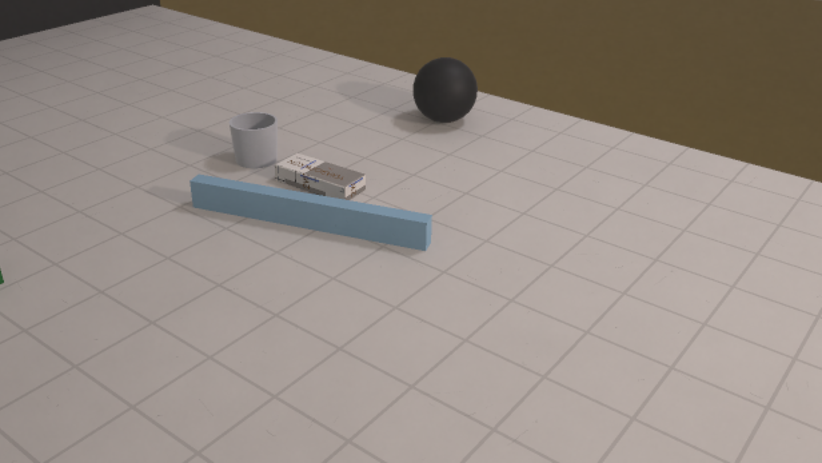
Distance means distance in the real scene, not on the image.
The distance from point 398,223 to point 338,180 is 8.1 centimeters.
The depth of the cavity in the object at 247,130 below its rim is 3.1 centimeters.
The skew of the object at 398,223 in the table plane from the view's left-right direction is 18 deg.
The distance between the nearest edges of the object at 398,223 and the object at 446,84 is 17.9 centimeters.
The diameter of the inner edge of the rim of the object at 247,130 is 3.4 centimeters.
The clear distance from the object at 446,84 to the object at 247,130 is 13.0 centimeters.
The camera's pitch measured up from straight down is 60 deg.
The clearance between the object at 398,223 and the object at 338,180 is 3.0 centimeters.
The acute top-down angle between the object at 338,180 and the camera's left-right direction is 33 deg.
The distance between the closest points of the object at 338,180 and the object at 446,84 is 12.3 centimeters.
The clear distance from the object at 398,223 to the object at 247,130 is 5.8 centimeters.
